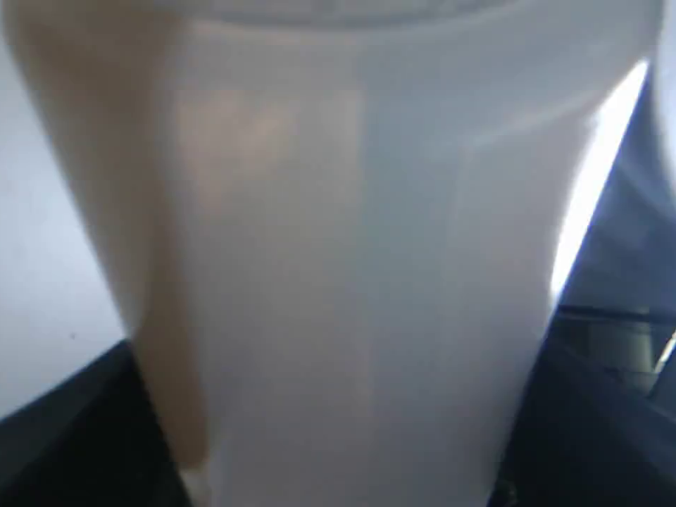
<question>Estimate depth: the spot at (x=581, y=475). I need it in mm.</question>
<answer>Roughly 87 mm</answer>
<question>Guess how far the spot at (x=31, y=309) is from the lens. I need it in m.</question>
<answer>Roughly 0.362 m</answer>
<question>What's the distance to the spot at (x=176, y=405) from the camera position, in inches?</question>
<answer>Roughly 4.0 in</answer>
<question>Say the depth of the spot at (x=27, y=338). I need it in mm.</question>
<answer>Roughly 362 mm</answer>
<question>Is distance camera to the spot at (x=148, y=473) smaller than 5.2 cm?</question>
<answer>No</answer>
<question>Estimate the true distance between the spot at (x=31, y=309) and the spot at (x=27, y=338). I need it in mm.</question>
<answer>Roughly 17 mm</answer>
